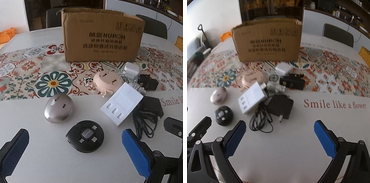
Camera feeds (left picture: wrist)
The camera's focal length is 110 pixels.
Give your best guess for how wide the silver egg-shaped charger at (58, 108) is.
0.06 metres
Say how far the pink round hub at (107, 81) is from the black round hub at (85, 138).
0.12 metres
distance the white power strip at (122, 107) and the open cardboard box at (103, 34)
0.20 metres
